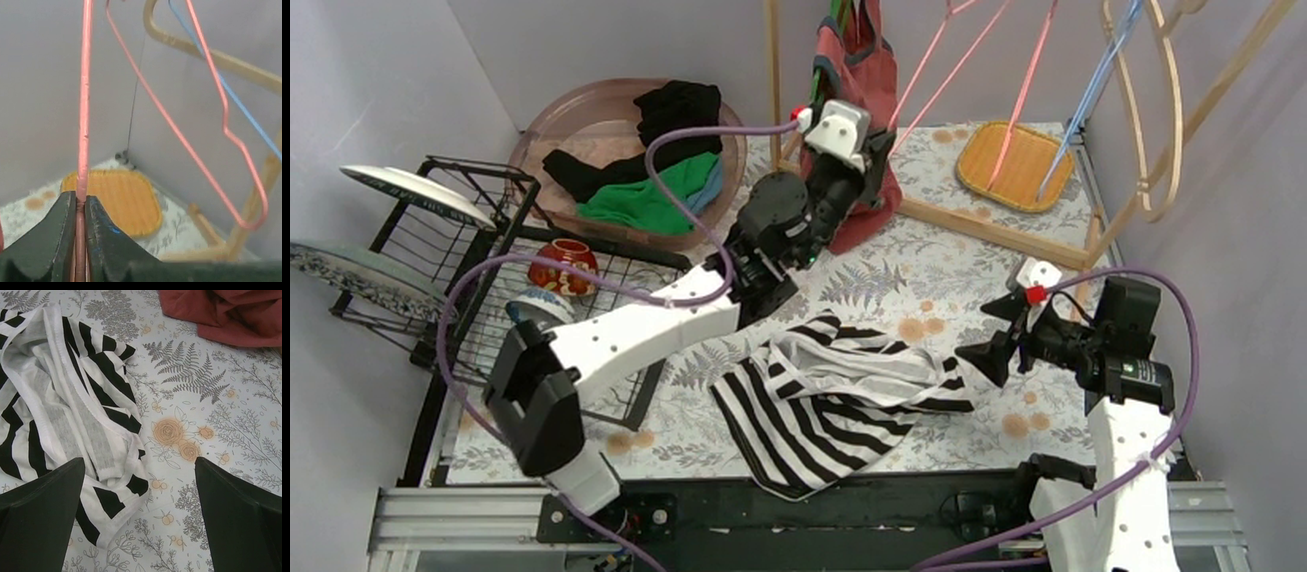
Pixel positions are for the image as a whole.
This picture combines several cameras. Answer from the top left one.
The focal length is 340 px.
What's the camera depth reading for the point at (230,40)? Approx. 61.5 cm
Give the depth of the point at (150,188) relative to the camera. Approx. 75.1 cm
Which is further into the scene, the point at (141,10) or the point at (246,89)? The point at (141,10)
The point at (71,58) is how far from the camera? Approx. 65.6 cm
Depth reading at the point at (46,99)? Approx. 65.3 cm
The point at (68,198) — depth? Approx. 12.9 cm
